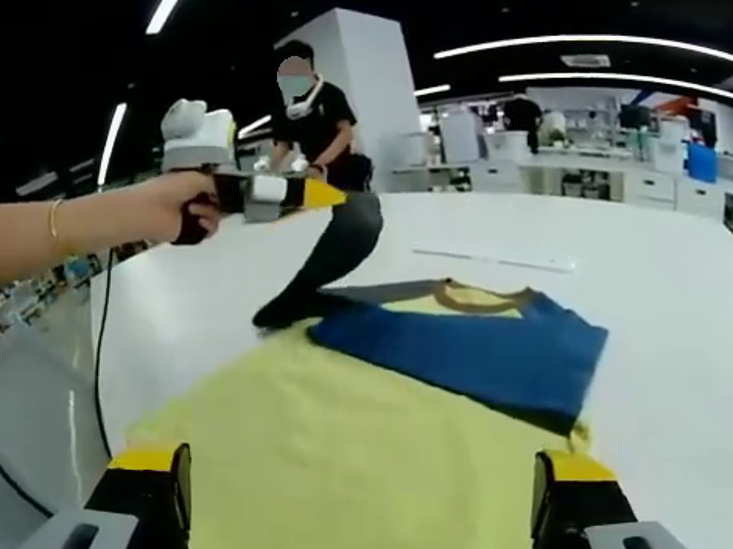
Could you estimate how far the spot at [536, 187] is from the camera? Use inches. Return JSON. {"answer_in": 97.8}
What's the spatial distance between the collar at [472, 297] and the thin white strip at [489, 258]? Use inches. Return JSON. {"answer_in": 5.9}
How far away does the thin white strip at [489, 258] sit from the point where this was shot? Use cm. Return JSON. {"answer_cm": 51.7}
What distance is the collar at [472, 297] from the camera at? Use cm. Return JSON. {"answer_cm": 39.7}
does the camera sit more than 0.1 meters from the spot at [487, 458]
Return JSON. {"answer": true}
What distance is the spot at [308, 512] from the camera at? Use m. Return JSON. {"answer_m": 0.170}
